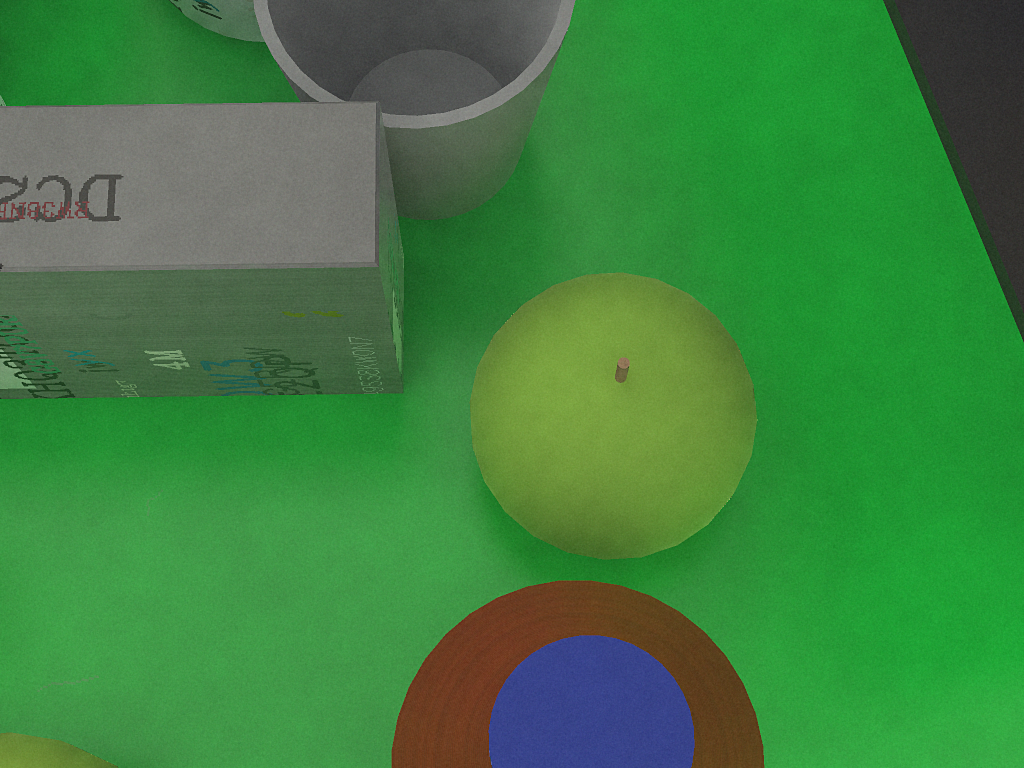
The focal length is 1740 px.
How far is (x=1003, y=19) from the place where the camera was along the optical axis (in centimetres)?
45.8

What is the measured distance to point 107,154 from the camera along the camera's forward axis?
35.5cm

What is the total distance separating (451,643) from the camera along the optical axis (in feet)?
0.990

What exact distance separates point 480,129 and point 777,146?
105 mm

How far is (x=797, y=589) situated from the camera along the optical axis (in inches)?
16.57

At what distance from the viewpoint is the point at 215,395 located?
43.3 centimetres

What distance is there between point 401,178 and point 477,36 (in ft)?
0.187

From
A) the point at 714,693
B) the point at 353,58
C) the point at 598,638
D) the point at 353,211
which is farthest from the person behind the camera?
the point at 353,58

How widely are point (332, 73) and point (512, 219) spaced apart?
59mm

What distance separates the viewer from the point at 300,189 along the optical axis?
0.353 metres

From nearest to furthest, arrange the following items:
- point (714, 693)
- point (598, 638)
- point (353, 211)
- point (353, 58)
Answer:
point (598, 638)
point (714, 693)
point (353, 211)
point (353, 58)

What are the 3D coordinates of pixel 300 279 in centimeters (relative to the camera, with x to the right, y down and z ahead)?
(-4.3, -2.1, 35.5)

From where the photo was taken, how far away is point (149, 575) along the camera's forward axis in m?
0.421

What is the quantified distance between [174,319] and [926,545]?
0.188 meters

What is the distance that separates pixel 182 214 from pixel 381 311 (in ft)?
0.160

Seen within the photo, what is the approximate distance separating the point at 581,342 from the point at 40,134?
12.1cm

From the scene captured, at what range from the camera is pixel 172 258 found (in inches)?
13.71

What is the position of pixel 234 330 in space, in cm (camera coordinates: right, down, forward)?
(-6.1, -1.2, 38.5)

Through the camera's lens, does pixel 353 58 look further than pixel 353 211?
Yes

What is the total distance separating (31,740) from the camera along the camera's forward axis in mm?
362

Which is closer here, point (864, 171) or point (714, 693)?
point (714, 693)

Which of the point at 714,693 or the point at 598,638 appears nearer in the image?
the point at 598,638

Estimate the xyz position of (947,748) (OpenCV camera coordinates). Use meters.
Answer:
(0.103, 0.086, 0.410)
